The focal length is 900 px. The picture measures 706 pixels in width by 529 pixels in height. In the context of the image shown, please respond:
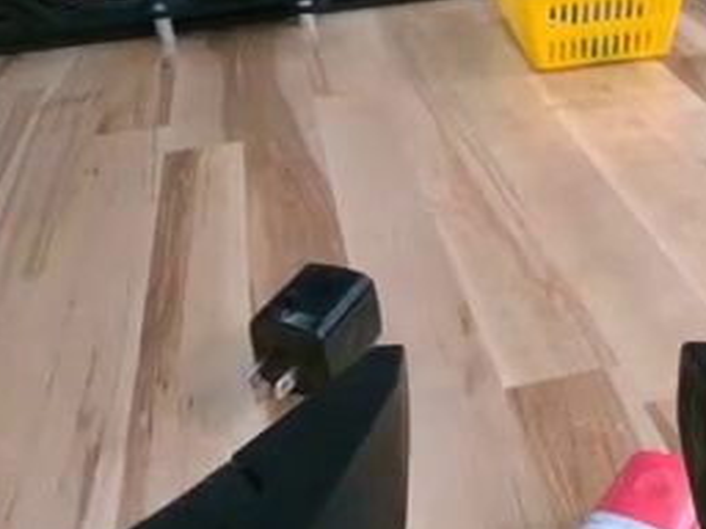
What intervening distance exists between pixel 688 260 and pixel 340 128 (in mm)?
242

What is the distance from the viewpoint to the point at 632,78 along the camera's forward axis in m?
0.559

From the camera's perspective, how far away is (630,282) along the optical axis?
0.367m

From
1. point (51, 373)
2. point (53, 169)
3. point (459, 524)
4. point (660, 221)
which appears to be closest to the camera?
point (459, 524)

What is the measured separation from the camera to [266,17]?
756mm

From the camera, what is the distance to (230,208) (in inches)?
18.60

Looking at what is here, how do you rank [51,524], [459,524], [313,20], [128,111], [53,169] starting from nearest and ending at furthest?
[459,524] < [51,524] < [53,169] < [128,111] < [313,20]

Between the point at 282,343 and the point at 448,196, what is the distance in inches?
6.46

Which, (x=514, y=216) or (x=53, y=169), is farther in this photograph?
(x=53, y=169)

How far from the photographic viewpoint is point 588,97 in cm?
54.0

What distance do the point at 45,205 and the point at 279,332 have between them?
236 millimetres

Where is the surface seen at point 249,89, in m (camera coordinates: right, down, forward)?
(-0.069, -0.121, 0.624)

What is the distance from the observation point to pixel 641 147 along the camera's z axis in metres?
0.471

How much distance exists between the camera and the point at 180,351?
0.371 meters

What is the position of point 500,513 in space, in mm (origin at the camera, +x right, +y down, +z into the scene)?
(46, 77, 274)

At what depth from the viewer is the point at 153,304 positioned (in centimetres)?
40.4

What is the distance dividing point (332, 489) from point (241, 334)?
0.308 m

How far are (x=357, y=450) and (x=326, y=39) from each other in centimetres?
65.0

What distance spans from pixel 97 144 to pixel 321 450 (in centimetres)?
52.0

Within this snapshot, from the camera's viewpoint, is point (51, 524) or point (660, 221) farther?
point (660, 221)

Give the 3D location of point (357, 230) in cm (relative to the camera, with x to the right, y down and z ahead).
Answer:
(0.3, -1.7, 43.5)

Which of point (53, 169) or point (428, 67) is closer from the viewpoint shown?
point (53, 169)

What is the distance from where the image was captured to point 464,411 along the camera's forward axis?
31.5 centimetres
